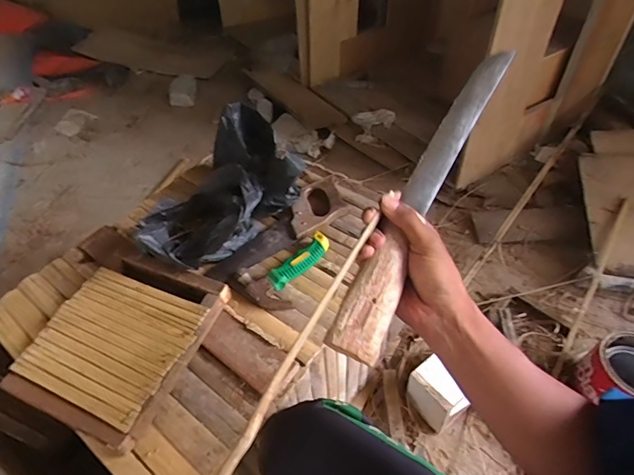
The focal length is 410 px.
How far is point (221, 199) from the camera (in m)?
0.642
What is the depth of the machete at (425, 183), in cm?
40.6
